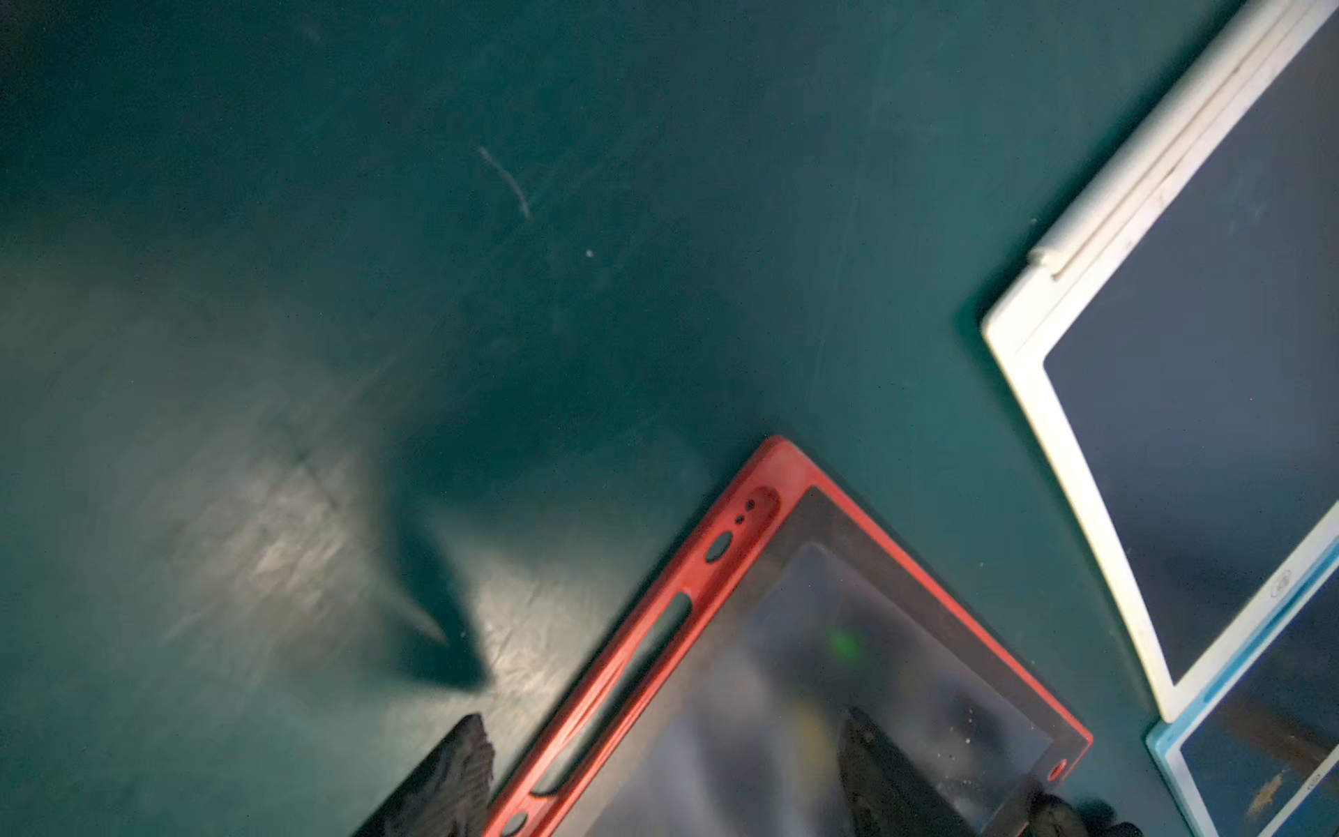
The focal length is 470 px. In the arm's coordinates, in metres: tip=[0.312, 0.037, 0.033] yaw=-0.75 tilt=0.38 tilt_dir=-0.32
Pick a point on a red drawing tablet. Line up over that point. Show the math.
Red drawing tablet: at (792, 620)
Spot straight below the gripper: (638, 655)
Gap right in the picture ≈ 0.042 m
Gap up in the picture ≈ -0.002 m
Picture right, in the arm's axes = (cos(yaw), sin(yaw)) = (cos(-0.75), sin(-0.75)) = (0.732, -0.682)
Picture up, in the arm's axes = (-sin(yaw), cos(yaw)) = (0.682, 0.732)
Move = gap right × picture right + gap up × picture up = 0.042 × (0.732, -0.682) + (-0.002) × (0.682, 0.732) = (0.029, -0.030) m
Goal = tip + move = (0.312, 0.037) + (0.029, -0.030) = (0.341, 0.007) m
Length of the move = √(0.029² + (-0.030)²) = 0.042 m
Lined up to begin with (within 0.02 m)? 0.042 ≥ 0.02, so no
